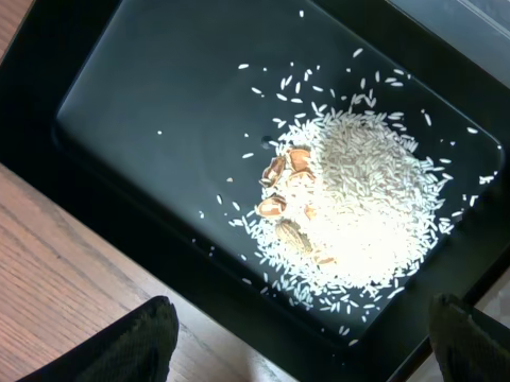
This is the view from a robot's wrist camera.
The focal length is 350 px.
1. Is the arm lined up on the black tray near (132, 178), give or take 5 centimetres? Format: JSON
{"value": false}
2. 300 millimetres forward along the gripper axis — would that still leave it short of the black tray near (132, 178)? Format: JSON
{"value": false}
